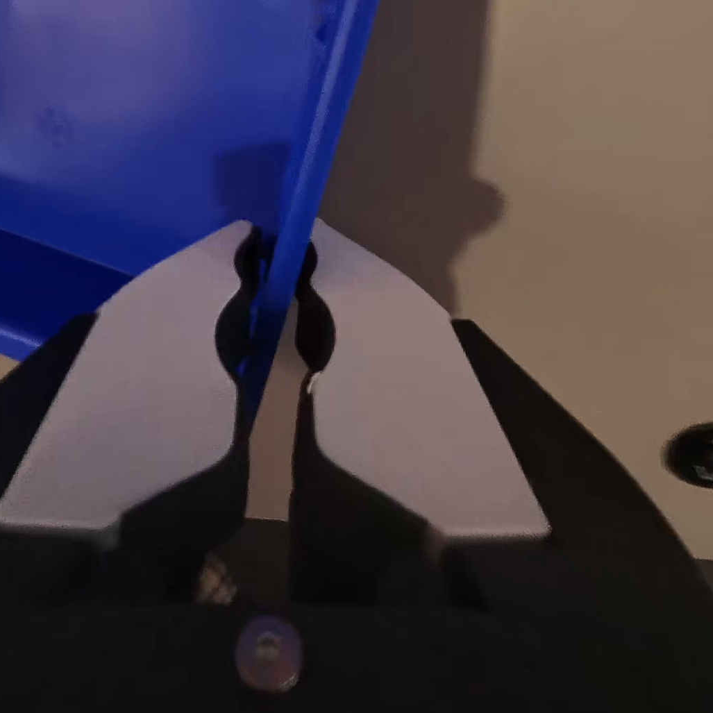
Roughly how far is the point at (341, 33) from the point at (259, 54) in the actual scene? In mm, please.
Answer:
~91 mm
Need the closer of the point at (453, 391) and the point at (259, 54) to the camera.
Answer:
the point at (453, 391)
How far is it from the point at (446, 344) over to the point at (87, 191)? In mm, please.
Answer:
~157 mm
